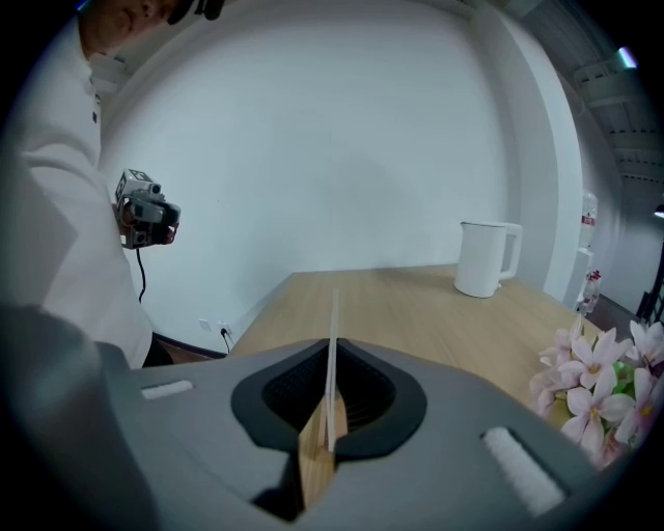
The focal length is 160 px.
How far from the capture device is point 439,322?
12.57 inches

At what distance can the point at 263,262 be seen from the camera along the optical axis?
2.291 feet

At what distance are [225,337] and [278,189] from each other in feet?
3.294

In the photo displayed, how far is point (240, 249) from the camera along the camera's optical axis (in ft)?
2.256

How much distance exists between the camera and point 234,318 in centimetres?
82.5

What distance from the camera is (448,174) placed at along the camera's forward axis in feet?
1.719

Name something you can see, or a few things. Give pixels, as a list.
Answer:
- holder (314, 468)
- card (335, 317)

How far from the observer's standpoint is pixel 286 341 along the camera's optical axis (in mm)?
312

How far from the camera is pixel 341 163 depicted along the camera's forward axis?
551 mm

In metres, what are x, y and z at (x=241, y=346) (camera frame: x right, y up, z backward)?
(-0.203, -0.184, -0.292)

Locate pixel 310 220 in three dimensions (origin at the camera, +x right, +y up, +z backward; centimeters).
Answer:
(-9.4, 17.8, -62.7)

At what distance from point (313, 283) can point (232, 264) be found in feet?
1.517

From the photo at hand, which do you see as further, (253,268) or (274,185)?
(253,268)

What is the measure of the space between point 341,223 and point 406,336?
47.0cm

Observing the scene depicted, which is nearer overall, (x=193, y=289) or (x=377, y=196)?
(x=377, y=196)

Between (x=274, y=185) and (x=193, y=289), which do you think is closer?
(x=274, y=185)

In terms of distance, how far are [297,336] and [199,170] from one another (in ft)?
2.989

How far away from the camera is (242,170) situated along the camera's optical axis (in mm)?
577
